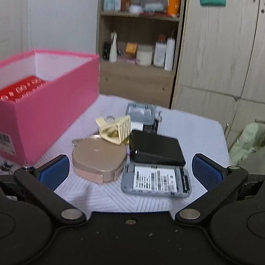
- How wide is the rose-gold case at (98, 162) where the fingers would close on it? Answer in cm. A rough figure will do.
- 8 centimetres
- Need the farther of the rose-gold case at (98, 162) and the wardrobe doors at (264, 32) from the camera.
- The wardrobe doors
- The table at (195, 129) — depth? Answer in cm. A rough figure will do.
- 42 centimetres
